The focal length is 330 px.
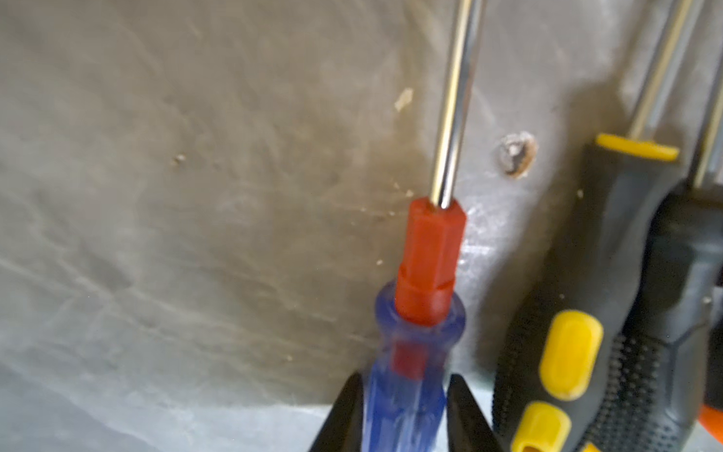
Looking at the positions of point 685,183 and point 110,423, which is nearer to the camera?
point 685,183

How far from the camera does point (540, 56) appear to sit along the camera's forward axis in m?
0.061

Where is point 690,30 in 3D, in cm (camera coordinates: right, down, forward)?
(6.7, -3.7, 5.7)

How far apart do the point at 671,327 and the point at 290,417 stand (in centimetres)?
10.3

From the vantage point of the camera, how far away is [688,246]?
0.204ft

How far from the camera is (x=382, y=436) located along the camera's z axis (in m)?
0.091

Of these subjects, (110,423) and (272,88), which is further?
(110,423)

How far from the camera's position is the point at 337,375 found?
97 mm

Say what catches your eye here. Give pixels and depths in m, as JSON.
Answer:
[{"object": "blue screwdriver", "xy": [428, 257], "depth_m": 0.070}]

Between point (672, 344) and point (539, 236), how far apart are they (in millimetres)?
37

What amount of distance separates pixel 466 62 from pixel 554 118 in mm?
24

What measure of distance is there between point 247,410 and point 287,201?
63mm

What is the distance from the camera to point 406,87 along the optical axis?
0.063 m

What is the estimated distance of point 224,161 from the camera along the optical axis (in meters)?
0.069

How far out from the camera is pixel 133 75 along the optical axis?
6.2cm

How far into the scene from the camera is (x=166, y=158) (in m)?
0.069

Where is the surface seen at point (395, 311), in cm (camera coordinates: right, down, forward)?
(0.9, 1.9, 8.0)
